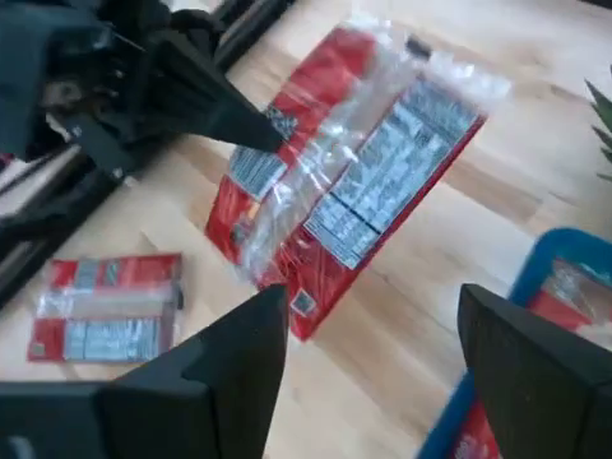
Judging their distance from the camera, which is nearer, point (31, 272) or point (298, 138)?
point (298, 138)

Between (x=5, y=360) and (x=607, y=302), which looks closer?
(x=607, y=302)

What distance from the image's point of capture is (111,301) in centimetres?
41.9

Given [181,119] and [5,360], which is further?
[5,360]

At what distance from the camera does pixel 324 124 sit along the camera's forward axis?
237 millimetres

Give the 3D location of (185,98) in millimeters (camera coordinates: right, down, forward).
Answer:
(-66, -72, 232)

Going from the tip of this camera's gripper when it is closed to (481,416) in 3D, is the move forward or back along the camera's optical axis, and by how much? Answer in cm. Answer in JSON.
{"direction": "forward", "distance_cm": 14.6}

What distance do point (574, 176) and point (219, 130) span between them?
0.981ft

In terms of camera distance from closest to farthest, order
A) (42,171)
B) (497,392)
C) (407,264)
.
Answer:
(497,392), (407,264), (42,171)

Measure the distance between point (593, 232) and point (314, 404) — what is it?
27.2 centimetres

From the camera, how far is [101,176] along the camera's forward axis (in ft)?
1.676

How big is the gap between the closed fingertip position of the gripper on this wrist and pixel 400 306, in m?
0.262

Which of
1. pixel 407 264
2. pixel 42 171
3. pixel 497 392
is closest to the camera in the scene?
pixel 497 392

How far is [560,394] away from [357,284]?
0.315 meters

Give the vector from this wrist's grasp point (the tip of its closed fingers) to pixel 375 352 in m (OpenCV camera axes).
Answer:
(0.042, 0.086, 0.240)

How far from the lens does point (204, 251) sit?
444 millimetres

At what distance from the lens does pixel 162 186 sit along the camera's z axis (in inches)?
20.03

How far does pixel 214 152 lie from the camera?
0.492 m

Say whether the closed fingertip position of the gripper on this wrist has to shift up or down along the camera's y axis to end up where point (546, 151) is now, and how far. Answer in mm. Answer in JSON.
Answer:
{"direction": "up", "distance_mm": 90}

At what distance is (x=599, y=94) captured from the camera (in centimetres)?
25.5

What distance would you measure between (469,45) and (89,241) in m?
0.495

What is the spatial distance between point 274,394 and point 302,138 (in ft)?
0.579

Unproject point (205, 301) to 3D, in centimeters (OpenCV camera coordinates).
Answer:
(-9.8, 7.1, 41.5)

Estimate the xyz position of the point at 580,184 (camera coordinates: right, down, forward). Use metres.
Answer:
(0.236, -0.039, 0.337)

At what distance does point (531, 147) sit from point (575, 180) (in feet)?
0.159

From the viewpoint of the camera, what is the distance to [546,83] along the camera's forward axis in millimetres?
388

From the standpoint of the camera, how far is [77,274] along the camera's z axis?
0.448 m
